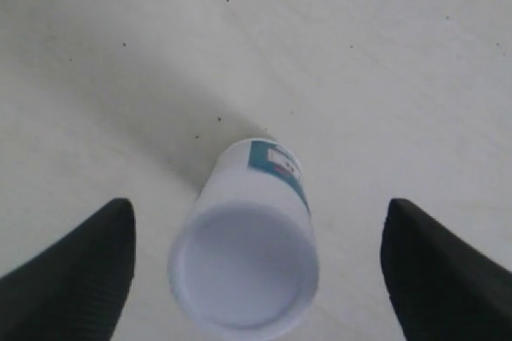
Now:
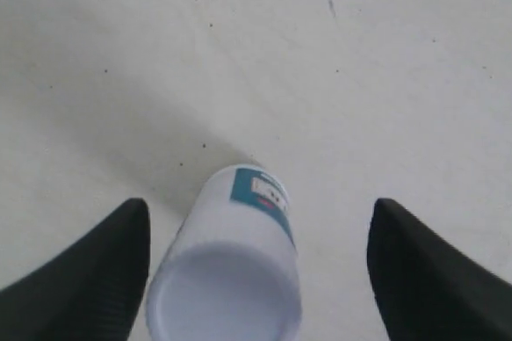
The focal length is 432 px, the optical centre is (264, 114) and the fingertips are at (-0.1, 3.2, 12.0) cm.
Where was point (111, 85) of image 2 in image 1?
[128, 59]
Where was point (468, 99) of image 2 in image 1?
[480, 77]
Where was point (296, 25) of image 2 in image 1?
[311, 1]
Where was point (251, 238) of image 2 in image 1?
[270, 200]
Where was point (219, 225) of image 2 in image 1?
[239, 188]
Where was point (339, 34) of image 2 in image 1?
[354, 11]
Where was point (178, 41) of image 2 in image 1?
[194, 16]
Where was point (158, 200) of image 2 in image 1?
[174, 172]
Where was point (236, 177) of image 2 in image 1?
[252, 147]
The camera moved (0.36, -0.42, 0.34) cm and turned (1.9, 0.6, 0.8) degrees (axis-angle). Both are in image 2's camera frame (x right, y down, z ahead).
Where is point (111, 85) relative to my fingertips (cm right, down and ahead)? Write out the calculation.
In image 1: (128, 59)
Lens distortion: small
With the camera's turn undone = (128, 59) rotated by (-1.9, -0.6, -0.8) degrees = (123, 75)
Disparity in x = 123 − 111 = 12 px
Pixels from centre = 123 − 264 = -141 px
Depth = (focal length × move right − pixels from centre × move ahead) / disparity = (432 × 0.36 − (-141) × 0.34) / 12 = (155.52 − (-47.94)) / 12 = 203.46 / 12 = 17.0 cm
Right of the camera = (x − centre x) × depth / focal length = (111 − 264) × 17.0 / 432 = -6.0 cm
Down from the camera = (y − centre y) × depth / focal length = (85 − 114) × 17.0 / 432 = -1.1 cm
From the fingertips = (right, down, depth) − fingertips = (-6.0, -1.1, 17.0) − (-0.1, 3.2, 12.0) = (-5.9, -4.3, 5.0) cm
Would closing now pinch that exact spot? no
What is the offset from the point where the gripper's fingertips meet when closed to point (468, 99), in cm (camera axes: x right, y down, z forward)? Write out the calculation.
In image 1: (480, 77)
Lens distortion: small
With the camera's turn undone = (480, 77) rotated by (-1.9, -0.6, -0.8) degrees = (473, 89)
Disparity in y = 89 − 99 = -10 px
Pixels from centre = 89 − 114 = -25 px
Depth = (focal length × move down − pixels from centre × move ahead) / disparity = (432 × (-0.42) − (-25) × 0.34) / (-10) = (-181.44 − (-8.5)) / (-10) = -172.94 / (-10) = 17.3 cm
Right of the camera = (x − centre x) × depth / focal length = (468 − 264) × 17.3 / 432 = 8.2 cm
Down from the camera = (y − centre y) × depth / focal length = (99 − 114) × 17.3 / 432 = -0.6 cm
From the fingertips = (right, down, depth) − fingertips = (8.2, -0.6, 17.3) − (-0.1, 3.2, 12.0) = (8.3, -3.8, 5.3) cm
Would closing now pinch that exact spot? no
